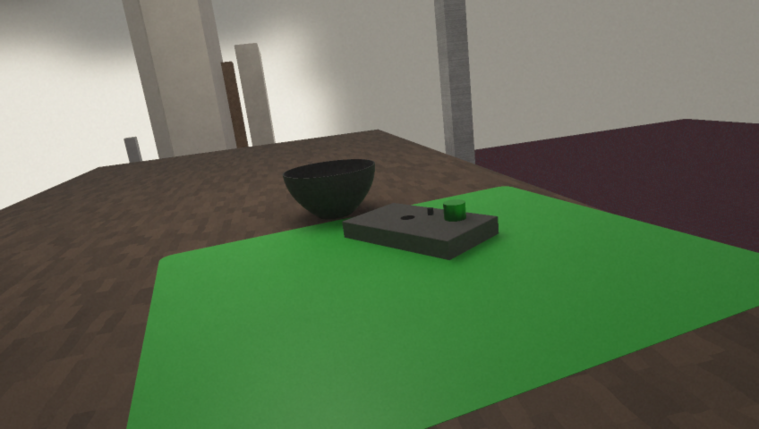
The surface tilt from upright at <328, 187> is 14°.
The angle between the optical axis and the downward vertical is 75°.
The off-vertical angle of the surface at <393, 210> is 90°.
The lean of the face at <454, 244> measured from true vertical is 1°.
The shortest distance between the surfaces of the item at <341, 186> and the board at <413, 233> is 3.6 cm.
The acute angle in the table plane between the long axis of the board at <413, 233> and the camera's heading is 44°.
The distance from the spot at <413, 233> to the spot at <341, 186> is 13.8 cm.
